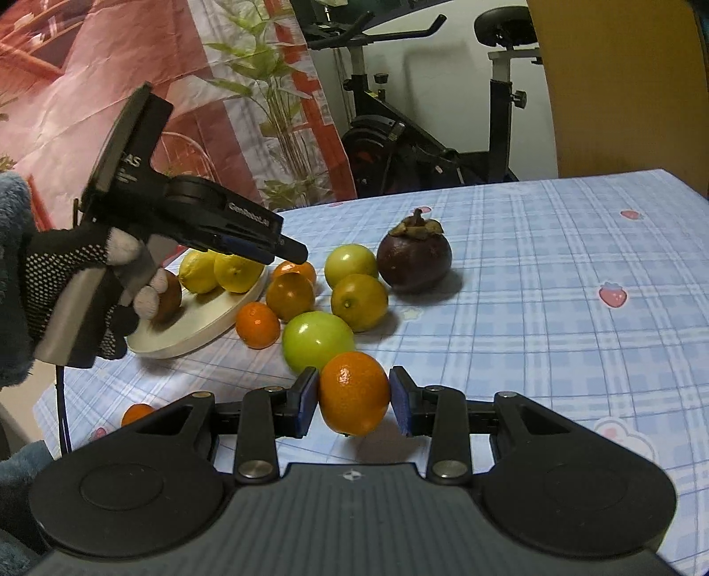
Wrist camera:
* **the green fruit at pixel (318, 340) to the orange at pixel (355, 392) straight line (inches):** 3
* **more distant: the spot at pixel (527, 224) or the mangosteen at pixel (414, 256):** spot at pixel (527, 224)
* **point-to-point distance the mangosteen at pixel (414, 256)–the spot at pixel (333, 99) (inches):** 56
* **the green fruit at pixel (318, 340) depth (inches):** 8
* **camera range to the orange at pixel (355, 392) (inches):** 5
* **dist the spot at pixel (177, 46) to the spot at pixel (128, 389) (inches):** 39
